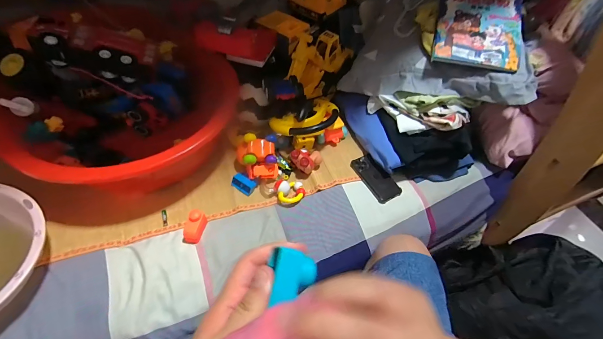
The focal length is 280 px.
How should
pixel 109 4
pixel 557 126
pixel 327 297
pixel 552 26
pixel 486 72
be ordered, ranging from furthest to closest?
pixel 109 4 → pixel 552 26 → pixel 557 126 → pixel 486 72 → pixel 327 297

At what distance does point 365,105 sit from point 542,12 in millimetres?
650

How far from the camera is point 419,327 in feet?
0.54

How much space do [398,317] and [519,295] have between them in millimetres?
952

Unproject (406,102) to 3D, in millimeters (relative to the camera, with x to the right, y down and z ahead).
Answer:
(275, -178, 734)

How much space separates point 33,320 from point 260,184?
1.698ft

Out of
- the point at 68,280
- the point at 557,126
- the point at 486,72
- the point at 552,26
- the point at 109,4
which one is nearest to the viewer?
the point at 68,280

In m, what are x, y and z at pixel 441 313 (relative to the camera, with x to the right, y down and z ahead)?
(0.282, 0.290, 0.561)

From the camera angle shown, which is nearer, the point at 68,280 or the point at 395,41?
the point at 68,280

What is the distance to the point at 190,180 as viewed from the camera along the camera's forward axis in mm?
751

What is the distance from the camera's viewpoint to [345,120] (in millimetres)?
876

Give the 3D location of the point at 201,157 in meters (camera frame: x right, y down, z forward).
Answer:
(-0.281, -0.035, 0.782)

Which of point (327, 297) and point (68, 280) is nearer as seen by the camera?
point (327, 297)

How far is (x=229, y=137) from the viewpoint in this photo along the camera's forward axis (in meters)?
0.80

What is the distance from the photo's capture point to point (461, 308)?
0.91 m

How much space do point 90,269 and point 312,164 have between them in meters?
0.54

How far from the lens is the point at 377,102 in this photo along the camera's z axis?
797mm

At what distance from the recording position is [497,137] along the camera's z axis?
753 millimetres

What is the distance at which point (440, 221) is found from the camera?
77.3 centimetres

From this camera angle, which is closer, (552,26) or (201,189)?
(201,189)

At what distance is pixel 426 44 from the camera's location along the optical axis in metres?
0.71

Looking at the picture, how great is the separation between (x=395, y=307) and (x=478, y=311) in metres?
0.96

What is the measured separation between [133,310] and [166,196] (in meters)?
0.27
